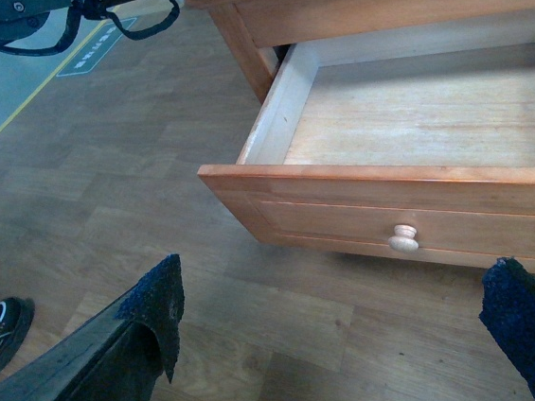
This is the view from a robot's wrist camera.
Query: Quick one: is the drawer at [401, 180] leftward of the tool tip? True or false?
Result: False.
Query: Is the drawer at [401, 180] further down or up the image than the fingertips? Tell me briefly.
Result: In the image, the drawer at [401, 180] appears further up.
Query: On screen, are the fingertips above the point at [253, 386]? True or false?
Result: True.
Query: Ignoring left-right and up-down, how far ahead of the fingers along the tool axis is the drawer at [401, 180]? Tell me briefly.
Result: Roughly 16.1 cm ahead of the tips.
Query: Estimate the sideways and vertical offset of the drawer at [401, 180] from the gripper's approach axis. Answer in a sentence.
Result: Go 6.6 cm to the right and 6.4 cm down.
